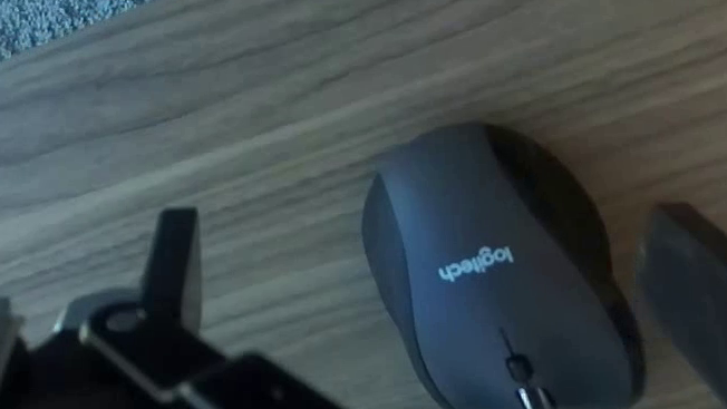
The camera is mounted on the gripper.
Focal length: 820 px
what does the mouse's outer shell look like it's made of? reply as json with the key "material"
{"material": "plastic"}

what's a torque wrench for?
it tightens bolts or nuts to a set amount of torque so they aren't too loose or too tight.

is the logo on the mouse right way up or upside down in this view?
upside down

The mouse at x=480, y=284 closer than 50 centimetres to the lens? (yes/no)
Yes

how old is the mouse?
i can't tell its age from a photo.

